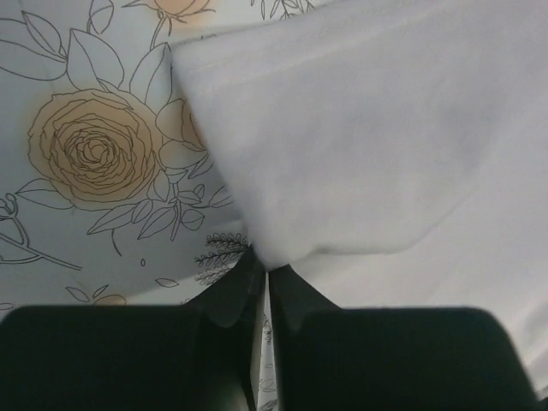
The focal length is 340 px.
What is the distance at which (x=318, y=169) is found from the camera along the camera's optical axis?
142 millimetres

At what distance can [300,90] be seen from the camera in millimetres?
125

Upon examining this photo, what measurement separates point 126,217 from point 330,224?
0.284 ft

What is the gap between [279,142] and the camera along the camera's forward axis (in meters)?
0.131

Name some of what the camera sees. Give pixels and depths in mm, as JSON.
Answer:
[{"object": "white cloth", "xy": [368, 145], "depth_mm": 146}]

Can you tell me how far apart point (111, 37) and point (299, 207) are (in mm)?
91

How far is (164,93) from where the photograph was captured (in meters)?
0.108

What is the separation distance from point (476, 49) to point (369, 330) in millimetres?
162

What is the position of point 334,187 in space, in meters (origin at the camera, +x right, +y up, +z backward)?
(0.030, 0.009, -0.148)

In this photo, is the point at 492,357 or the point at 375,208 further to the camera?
the point at 375,208

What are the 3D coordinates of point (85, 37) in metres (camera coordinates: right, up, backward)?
(-0.051, 0.048, -0.094)

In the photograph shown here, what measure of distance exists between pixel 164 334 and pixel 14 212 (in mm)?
104

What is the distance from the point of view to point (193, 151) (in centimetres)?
12.1

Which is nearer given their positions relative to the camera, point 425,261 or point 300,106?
point 300,106

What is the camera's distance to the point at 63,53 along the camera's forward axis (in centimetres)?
9.4

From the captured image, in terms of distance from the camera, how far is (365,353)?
3.1 centimetres

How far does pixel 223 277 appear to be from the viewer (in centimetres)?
10.1

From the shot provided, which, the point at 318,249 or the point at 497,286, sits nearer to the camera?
the point at 318,249
